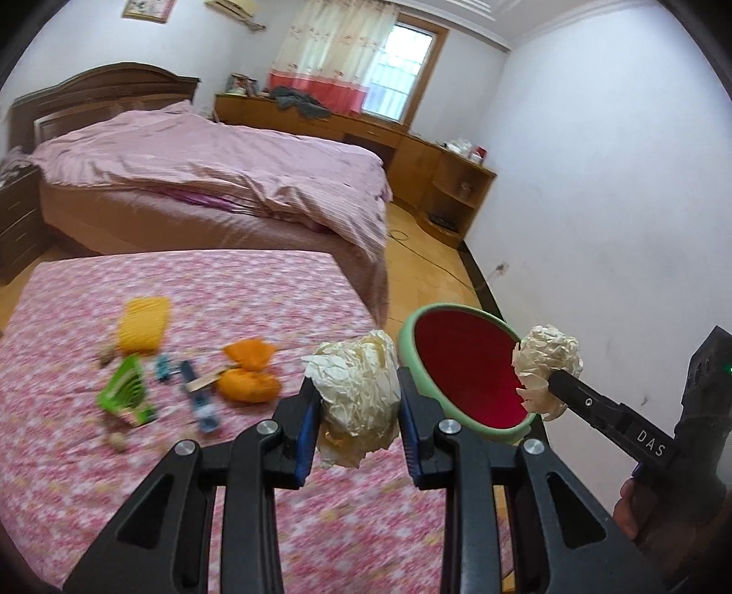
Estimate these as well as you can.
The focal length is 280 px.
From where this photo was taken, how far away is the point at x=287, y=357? 30.0 centimeters
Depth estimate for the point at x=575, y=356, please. 16.4 centimeters
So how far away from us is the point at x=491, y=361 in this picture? 47.1 centimeters
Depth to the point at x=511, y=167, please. 180.2 centimeters
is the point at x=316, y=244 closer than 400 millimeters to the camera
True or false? false
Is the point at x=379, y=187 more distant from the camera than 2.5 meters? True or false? false
